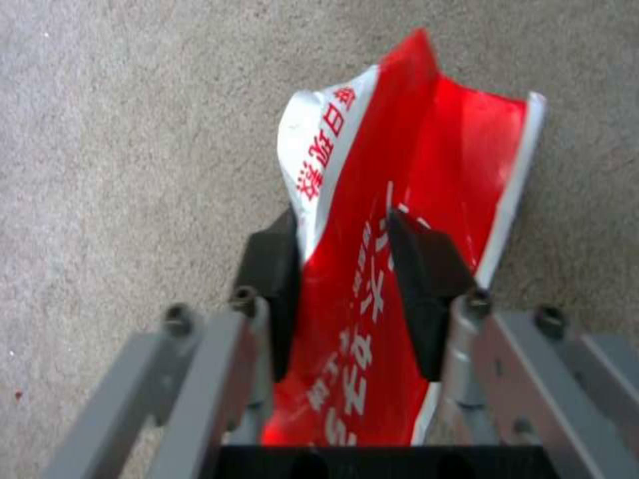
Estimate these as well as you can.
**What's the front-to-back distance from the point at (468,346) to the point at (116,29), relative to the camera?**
11.8cm

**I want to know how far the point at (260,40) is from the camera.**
17.6cm

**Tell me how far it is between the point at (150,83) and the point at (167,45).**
2.0cm

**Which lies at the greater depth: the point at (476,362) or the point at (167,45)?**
the point at (167,45)

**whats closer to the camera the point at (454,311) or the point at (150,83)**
the point at (454,311)

